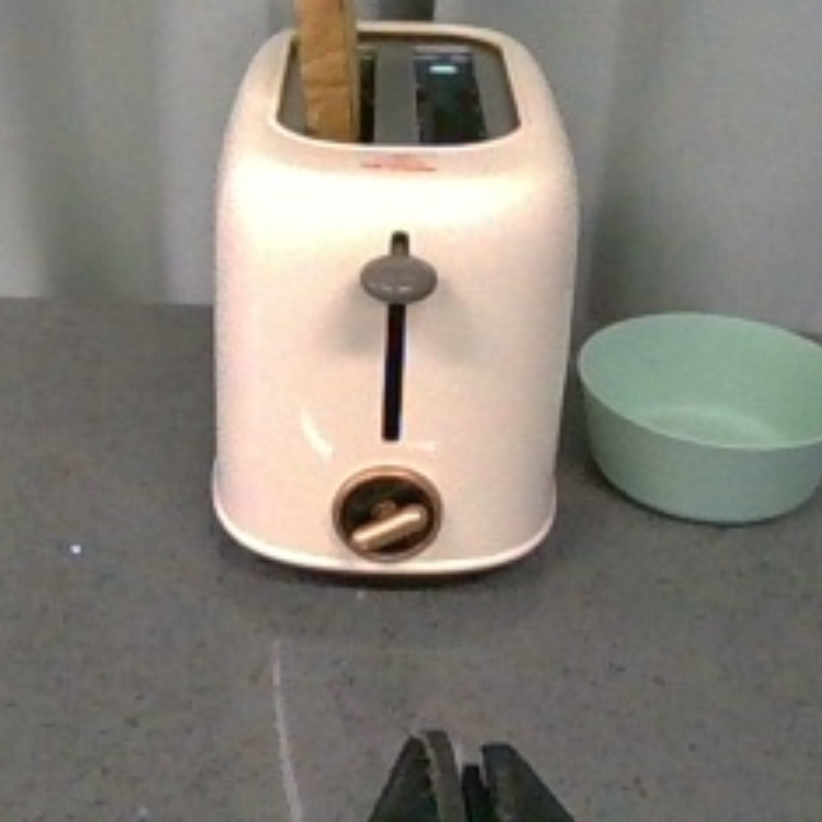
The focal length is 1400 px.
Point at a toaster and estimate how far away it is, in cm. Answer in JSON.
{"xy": [390, 264], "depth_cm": 43.8}
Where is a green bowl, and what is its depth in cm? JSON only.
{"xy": [718, 414], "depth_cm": 65.4}
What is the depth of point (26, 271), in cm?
75.5
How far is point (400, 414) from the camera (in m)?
0.481
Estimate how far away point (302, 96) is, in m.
0.537
